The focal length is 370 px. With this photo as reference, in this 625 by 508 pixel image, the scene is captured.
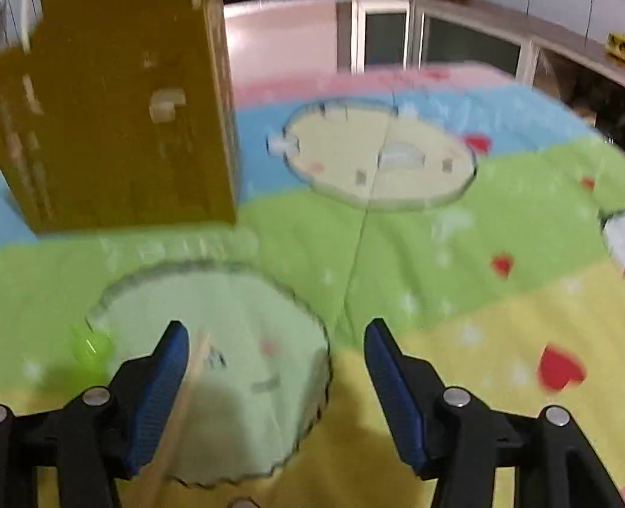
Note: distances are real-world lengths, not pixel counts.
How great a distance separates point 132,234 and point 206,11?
138 mm

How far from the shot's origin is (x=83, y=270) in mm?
183

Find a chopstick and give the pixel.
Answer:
[178,422]

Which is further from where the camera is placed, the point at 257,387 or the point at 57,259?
the point at 57,259

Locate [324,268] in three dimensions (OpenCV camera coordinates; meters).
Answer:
(0.006, 0.007, 0.188)

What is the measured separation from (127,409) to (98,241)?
0.545 ft

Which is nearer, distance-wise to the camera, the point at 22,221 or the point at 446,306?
the point at 446,306

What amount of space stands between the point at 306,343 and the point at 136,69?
0.492ft

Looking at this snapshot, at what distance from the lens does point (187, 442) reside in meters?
0.12

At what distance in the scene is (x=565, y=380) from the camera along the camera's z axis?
0.436 feet

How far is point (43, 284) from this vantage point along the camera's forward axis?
0.17m

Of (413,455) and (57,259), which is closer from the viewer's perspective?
(413,455)

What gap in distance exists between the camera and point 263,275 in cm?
18.5

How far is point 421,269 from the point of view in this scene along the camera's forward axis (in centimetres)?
18.3

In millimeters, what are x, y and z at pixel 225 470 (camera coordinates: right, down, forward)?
(-31, 83, 119)

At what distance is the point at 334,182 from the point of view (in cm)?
23.6

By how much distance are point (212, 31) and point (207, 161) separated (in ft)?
0.23

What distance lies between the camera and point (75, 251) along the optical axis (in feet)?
0.64
